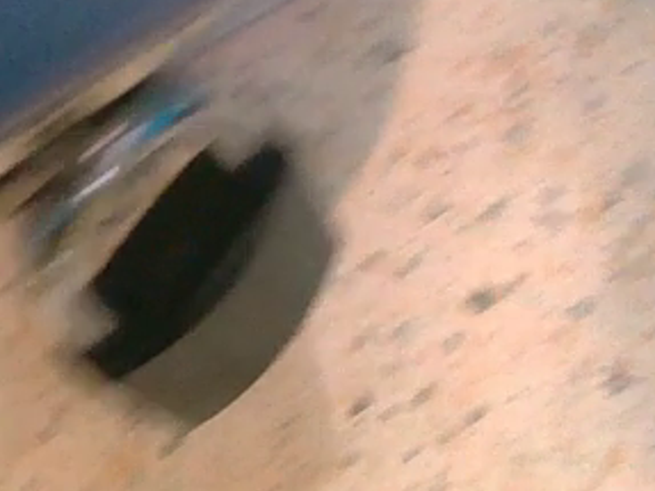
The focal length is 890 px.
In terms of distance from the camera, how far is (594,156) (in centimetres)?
13.6

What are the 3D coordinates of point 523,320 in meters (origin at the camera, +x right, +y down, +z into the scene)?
(0.027, 0.011, 0.132)

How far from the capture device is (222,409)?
0.383 ft

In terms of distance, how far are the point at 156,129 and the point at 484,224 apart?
0.048 meters

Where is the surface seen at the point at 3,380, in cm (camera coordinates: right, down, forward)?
(-4.1, 1.7, 10.8)

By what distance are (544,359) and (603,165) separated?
29 mm

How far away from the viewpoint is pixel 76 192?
0.110m

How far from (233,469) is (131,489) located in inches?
0.54

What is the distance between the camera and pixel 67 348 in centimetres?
11.0

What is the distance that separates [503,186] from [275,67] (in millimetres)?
37

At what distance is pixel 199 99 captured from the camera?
4.57 inches

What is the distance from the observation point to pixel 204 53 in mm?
116

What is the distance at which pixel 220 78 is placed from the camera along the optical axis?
0.117 metres

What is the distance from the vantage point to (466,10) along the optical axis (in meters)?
0.129

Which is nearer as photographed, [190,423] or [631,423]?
[190,423]
